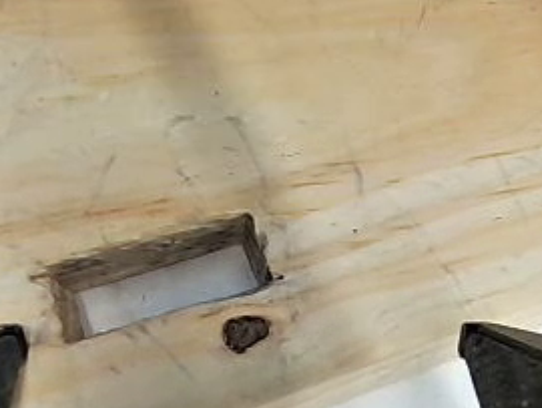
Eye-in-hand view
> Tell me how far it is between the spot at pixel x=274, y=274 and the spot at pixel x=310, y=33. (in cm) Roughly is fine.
6 centimetres
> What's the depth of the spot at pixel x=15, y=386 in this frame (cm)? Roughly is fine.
9 centimetres
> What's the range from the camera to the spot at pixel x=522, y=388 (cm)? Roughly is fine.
8 centimetres
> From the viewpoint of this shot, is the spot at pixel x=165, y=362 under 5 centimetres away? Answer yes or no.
no
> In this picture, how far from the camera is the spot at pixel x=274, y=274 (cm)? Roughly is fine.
11 centimetres
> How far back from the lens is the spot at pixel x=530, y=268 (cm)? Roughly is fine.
12 centimetres
